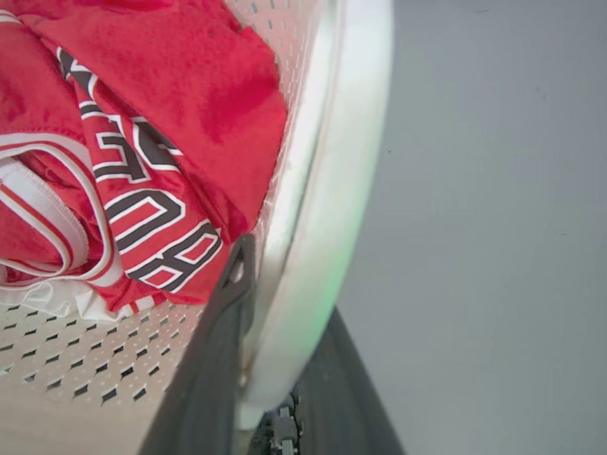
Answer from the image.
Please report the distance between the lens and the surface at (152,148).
Approximately 155 millimetres.
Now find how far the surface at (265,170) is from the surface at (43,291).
Best guess: 157 millimetres.
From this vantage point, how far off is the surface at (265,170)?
Around 175 millimetres.
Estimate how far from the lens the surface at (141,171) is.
About 155 millimetres from the camera.
